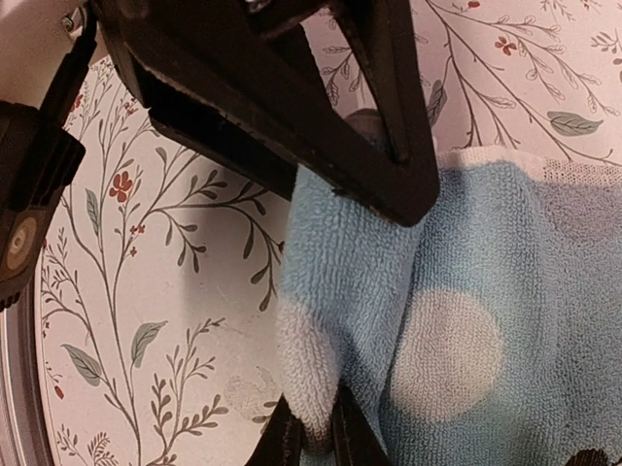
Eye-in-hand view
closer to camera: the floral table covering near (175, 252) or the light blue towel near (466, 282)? light blue towel
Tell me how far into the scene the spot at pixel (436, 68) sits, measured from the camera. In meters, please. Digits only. 0.131
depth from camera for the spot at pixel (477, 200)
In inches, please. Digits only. 4.2
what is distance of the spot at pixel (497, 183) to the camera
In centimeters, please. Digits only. 10.6
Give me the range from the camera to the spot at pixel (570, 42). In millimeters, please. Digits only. 122
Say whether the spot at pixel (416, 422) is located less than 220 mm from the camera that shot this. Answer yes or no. yes
